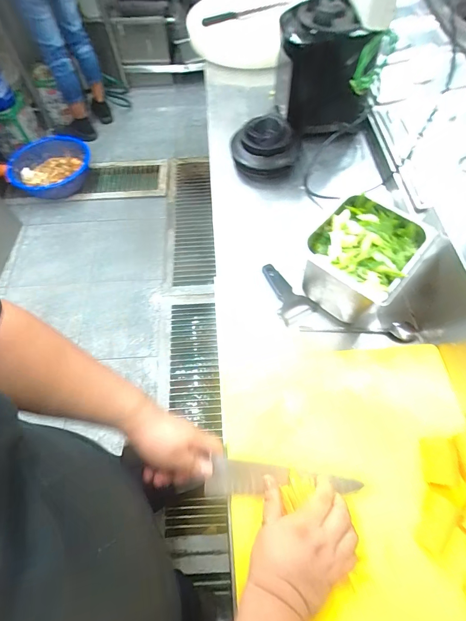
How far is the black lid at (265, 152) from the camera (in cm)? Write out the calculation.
Edge pixels: (230, 147), (300, 147)
True size ≈ 16.4 cm
Size in pixels = 300 - 230 = 70 px
Focal length ≈ 330 px
Distance from the camera = focal length × true size / size in pixels = 330 × 16.4 / 70 = 77.3 cm
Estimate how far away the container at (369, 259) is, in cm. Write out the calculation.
Edge pixels: (398, 211), (327, 313)
True size ≈ 21.4 cm
Size in pixels = √((398 - 327)² + (313 - 211)²) = 124 px
Distance from the camera = focal length × true size / size in pixels = 330 × 21.4 / 124 = 57.0 cm
